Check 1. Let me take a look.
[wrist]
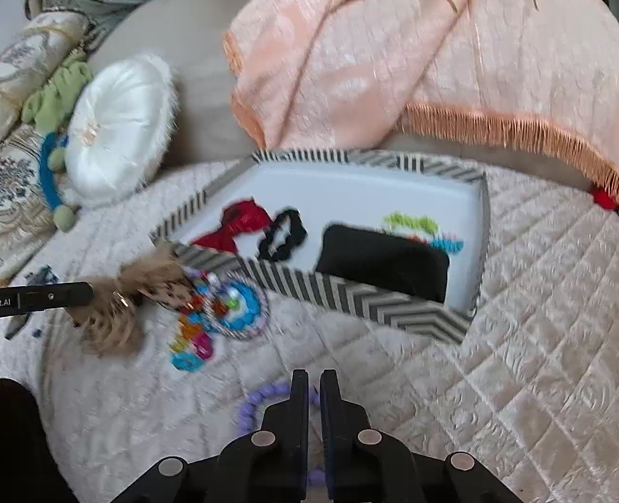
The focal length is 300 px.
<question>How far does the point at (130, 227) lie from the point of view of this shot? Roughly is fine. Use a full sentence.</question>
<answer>The camera is separated from the point at (130, 227) by 44 cm.</answer>
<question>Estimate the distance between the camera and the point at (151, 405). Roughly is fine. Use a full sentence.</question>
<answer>The distance between the lens and the point at (151, 405) is 18 cm.</answer>
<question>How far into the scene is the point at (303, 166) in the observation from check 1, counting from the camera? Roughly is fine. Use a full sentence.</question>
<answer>The point at (303, 166) in the observation from check 1 appears at a camera distance of 43 cm.</answer>
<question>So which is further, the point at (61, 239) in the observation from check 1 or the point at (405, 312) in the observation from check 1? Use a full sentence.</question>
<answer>Comparing how far the point at (61, 239) in the observation from check 1 and the point at (405, 312) in the observation from check 1 are from the camera, the farther is the point at (61, 239) in the observation from check 1.</answer>
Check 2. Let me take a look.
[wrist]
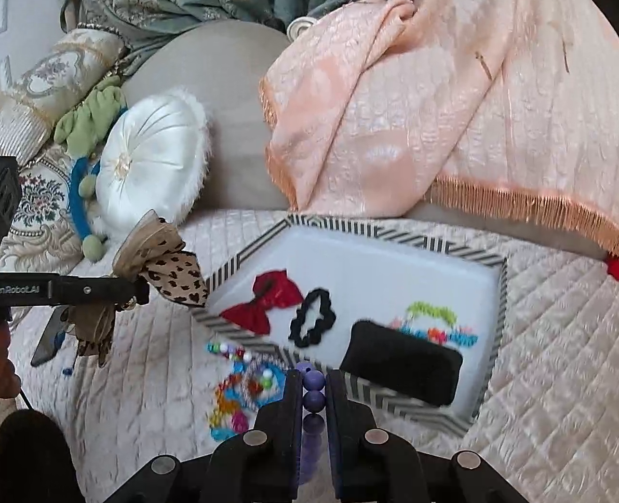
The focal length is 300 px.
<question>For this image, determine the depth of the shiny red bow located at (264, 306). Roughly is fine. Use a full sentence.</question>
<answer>From the look of it, the shiny red bow located at (264, 306) is 34 cm from the camera.</answer>
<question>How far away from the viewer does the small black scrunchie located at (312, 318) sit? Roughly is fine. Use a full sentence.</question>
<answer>The small black scrunchie located at (312, 318) appears at a camera distance of 32 cm.</answer>
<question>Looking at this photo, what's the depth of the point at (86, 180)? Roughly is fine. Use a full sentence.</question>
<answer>Along the camera's viewing axis, the point at (86, 180) is 65 cm out.</answer>
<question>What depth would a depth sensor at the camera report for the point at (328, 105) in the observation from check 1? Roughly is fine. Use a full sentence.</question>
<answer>The camera's distance to the point at (328, 105) in the observation from check 1 comes out to 46 cm.</answer>
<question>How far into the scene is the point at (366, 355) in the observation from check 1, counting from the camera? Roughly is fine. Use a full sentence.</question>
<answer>From the look of it, the point at (366, 355) in the observation from check 1 is 19 cm from the camera.</answer>
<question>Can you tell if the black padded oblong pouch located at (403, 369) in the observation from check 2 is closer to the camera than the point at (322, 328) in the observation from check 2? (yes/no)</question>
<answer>Yes</answer>
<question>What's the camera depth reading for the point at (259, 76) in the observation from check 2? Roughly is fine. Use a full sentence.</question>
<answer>The range from the camera to the point at (259, 76) in the observation from check 2 is 55 cm.</answer>
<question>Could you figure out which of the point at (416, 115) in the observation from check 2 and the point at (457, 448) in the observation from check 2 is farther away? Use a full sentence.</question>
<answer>Measured from the camera, the farther of the point at (416, 115) in the observation from check 2 and the point at (457, 448) in the observation from check 2 is the point at (416, 115) in the observation from check 2.</answer>
